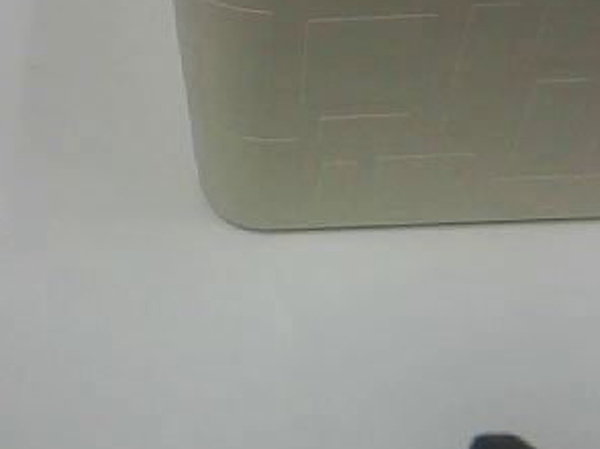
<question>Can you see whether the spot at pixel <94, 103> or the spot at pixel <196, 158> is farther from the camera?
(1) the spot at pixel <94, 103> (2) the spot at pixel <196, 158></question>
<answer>1</answer>
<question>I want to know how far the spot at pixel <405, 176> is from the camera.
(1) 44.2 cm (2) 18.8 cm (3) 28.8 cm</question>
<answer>1</answer>
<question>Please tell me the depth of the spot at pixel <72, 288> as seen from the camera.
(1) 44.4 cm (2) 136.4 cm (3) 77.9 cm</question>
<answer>1</answer>
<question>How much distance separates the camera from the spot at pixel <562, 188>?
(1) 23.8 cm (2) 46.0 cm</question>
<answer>2</answer>
